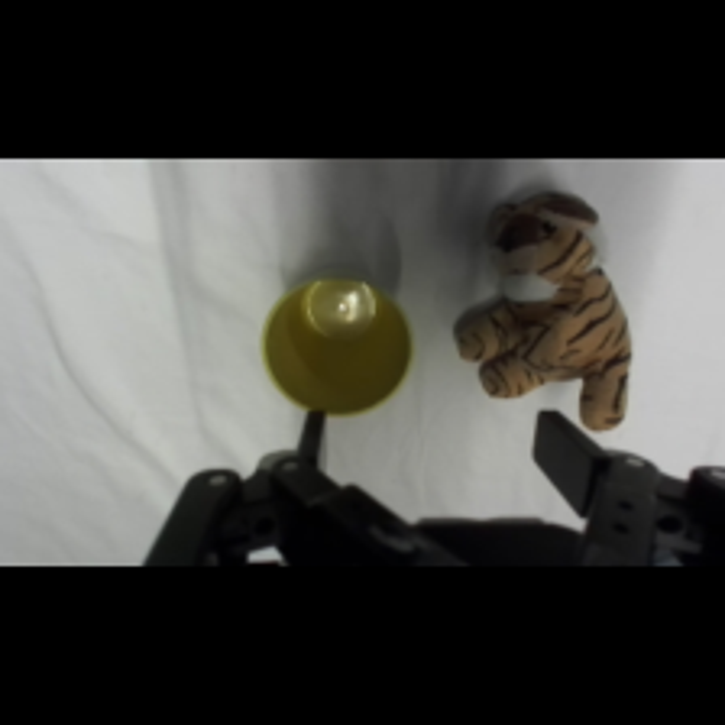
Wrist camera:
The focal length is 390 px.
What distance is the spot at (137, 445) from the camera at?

12.8 inches

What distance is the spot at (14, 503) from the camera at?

13.7 inches

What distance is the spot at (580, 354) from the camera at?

8.9 inches

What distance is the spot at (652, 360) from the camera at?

11.6 inches

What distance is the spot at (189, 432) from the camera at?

12.6 inches

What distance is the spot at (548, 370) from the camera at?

9.0 inches

